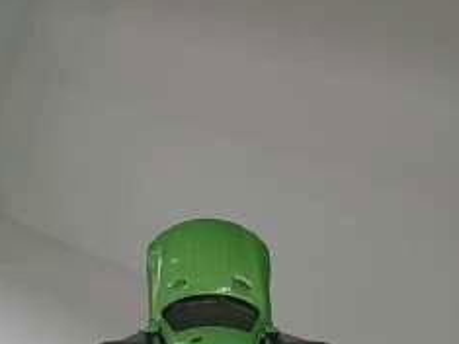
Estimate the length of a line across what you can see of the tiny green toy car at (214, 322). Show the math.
Real span ~ 3.4 cm
Opposite edges: (149, 322), (272, 322)
Span in the image = 272 - 149 = 123 px
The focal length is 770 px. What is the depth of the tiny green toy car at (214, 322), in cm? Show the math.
Depth = focal length * real span / span in the image = 770 * 3.4 / 123 = 21.3 cm
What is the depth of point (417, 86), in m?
0.364
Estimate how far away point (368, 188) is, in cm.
38.3
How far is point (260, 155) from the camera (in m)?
0.418
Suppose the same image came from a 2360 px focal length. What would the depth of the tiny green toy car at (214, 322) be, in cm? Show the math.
Depth = focal length * real span / span in the image = 2360 * 3.4 / 123 = 65.2 cm
